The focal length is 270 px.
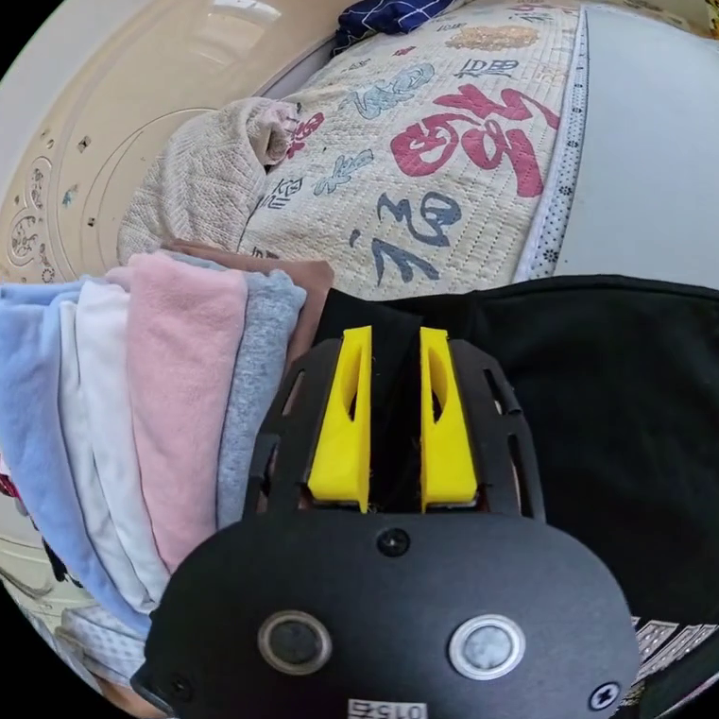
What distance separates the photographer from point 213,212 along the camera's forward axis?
423 mm

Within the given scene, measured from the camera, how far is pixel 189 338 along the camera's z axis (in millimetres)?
208

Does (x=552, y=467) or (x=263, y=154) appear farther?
(x=263, y=154)

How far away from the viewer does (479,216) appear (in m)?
0.226

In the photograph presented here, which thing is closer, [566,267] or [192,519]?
[566,267]

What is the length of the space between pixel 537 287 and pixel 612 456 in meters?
0.135

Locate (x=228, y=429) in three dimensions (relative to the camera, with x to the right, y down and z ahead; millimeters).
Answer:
(-131, 70, 246)

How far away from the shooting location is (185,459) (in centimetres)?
21.9

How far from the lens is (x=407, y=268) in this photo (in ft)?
0.861

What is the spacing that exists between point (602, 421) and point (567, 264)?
127 mm

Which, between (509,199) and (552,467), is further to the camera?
(509,199)

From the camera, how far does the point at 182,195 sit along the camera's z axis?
427 mm

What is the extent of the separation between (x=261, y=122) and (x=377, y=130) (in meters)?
0.271

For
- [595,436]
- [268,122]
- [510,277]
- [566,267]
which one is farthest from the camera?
[268,122]

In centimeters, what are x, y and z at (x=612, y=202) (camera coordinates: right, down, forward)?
(22.3, -13.7, 14.0)

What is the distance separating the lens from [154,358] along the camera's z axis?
0.640 ft

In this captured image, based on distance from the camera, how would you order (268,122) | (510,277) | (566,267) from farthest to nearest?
(268,122) > (510,277) > (566,267)

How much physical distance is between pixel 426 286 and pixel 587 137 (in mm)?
259

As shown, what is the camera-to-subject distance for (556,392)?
15.0 cm

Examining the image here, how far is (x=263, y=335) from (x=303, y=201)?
25.2 cm

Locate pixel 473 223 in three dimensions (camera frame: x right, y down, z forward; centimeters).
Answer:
(11.3, -13.6, 22.9)

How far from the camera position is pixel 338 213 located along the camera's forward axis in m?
0.327

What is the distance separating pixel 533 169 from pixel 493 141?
0.231ft
